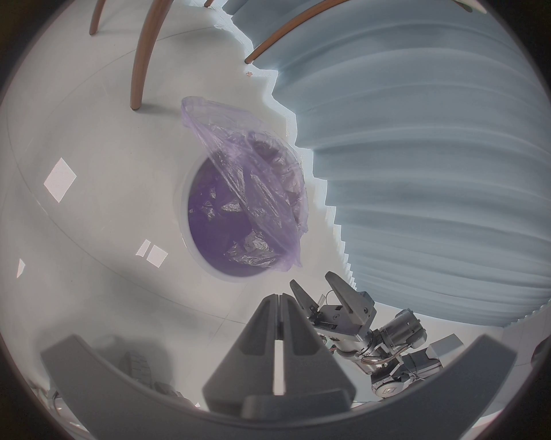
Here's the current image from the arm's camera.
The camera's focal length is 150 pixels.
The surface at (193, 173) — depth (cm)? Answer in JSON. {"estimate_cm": 15.2}
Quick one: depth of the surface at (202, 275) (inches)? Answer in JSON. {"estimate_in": 15.9}
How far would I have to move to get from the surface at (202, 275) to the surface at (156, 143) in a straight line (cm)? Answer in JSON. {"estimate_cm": 38.3}
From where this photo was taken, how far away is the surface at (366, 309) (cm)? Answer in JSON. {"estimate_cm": 14.2}
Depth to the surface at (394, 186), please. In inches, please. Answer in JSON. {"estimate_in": 21.6}
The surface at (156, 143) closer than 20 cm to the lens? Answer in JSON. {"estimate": false}
